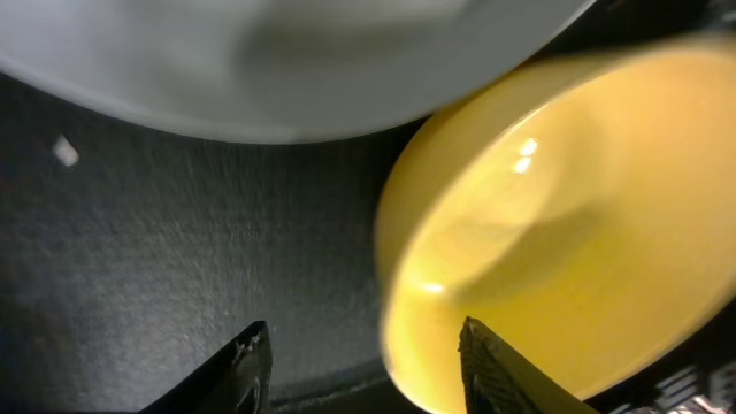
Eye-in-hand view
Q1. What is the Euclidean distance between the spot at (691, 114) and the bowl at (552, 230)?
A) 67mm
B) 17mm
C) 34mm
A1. A) 67mm

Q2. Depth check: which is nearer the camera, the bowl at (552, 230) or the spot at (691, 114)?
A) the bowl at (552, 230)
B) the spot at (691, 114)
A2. B) the spot at (691, 114)

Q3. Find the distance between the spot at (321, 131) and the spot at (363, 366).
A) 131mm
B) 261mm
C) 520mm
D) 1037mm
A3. A) 131mm

